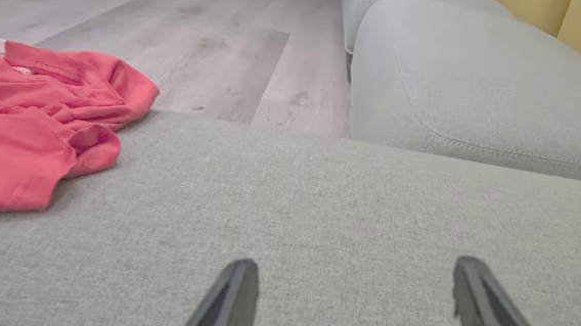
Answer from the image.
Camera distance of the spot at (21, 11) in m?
Maybe 2.0m.
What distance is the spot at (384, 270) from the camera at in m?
Roughly 0.3m.
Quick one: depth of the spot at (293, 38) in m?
2.3m or so.
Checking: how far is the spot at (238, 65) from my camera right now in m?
About 1.8m.
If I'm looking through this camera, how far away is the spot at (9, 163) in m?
It's 0.3m away.
